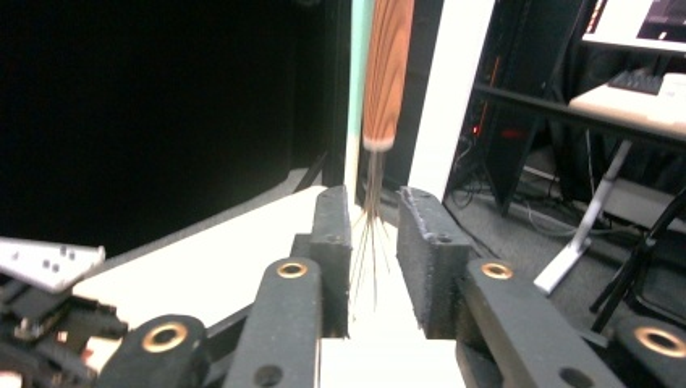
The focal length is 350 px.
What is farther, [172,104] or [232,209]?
[232,209]

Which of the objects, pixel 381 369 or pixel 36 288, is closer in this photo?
pixel 36 288

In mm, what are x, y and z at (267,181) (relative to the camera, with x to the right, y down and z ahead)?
(-353, -55, 1669)

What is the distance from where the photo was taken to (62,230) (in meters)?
1.119

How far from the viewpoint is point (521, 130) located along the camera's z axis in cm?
155.5

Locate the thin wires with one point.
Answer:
(371, 243)

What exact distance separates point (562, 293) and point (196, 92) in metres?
1.566

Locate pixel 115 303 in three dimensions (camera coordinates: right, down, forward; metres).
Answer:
(-0.300, 0.145, 0.462)

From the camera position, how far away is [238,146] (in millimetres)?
1466

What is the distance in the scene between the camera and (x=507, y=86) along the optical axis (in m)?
1.768

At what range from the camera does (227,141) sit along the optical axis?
55.82 inches

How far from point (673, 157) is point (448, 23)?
6.476 feet

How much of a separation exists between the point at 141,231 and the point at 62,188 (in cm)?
31.2

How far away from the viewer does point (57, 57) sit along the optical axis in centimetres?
93.7

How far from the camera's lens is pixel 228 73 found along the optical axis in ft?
4.262

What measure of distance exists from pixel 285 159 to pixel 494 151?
1114 millimetres

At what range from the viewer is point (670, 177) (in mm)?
1549

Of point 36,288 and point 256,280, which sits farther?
point 256,280
